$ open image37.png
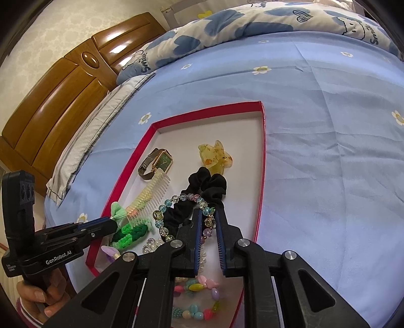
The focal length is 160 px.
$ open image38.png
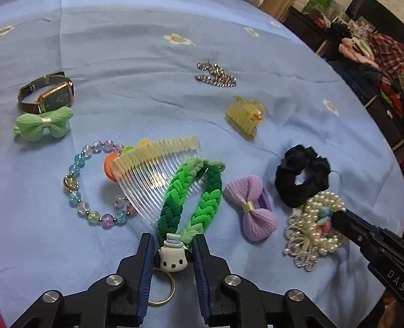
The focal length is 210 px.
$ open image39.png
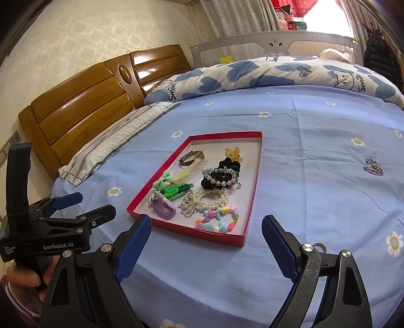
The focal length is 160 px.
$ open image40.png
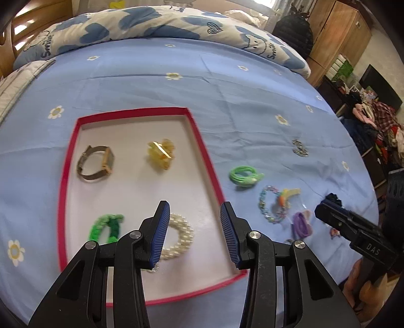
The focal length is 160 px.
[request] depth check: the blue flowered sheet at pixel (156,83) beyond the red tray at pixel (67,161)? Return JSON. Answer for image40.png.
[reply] {"answer": true}
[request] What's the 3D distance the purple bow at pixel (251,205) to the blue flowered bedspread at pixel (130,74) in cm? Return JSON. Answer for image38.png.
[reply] {"answer_cm": 18.7}
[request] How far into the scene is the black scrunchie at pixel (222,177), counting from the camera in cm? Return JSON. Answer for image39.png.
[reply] {"answer_cm": 26.2}
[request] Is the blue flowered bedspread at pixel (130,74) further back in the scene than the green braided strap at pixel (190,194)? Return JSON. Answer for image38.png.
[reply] {"answer": true}
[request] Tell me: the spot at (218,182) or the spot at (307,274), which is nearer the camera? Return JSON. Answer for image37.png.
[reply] {"answer": "spot at (307,274)"}
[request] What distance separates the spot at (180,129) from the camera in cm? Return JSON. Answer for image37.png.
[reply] {"answer_cm": 27.1}
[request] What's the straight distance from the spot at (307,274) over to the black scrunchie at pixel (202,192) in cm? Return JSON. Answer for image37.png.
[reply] {"answer_cm": 12.4}
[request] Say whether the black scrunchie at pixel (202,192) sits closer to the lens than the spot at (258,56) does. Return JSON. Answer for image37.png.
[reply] {"answer": true}
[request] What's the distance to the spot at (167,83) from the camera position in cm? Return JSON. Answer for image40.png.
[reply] {"answer_cm": 34.9}
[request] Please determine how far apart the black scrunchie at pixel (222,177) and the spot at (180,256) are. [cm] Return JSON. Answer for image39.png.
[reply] {"answer_cm": 14.4}
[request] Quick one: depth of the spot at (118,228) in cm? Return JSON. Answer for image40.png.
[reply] {"answer_cm": 15.7}
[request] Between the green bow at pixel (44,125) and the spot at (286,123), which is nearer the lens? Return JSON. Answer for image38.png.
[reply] {"answer": "green bow at pixel (44,125)"}
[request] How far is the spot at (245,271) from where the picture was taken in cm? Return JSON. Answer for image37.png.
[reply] {"answer_cm": 6.4}
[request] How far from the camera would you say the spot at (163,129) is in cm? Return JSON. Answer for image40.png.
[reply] {"answer_cm": 26.9}
